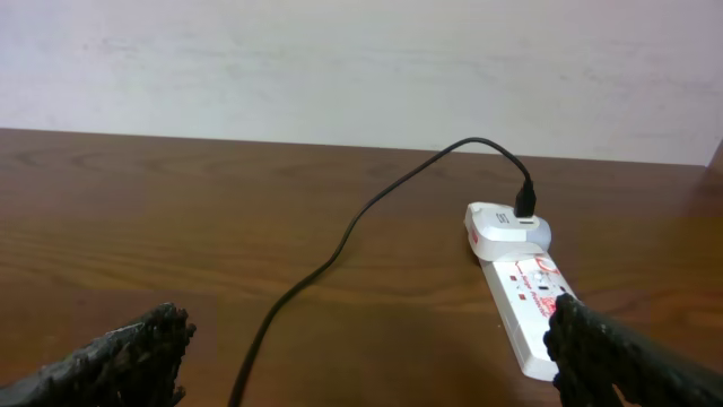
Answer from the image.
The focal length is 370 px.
(1) Which direction and how far sideways to align the fingertips with the white adapter seen at (511, 239) (meters)? Reply in plain English.
Solution: The lateral shift required before the jaws line up with the white adapter seen at (511, 239) is 0.14m to the right.
(2) What's the camera depth reading for the white adapter seen at (511, 239) (meters)? Reply in plain English.
Solution: In camera coordinates, the white adapter seen at (511, 239) has a depth of 0.33m.
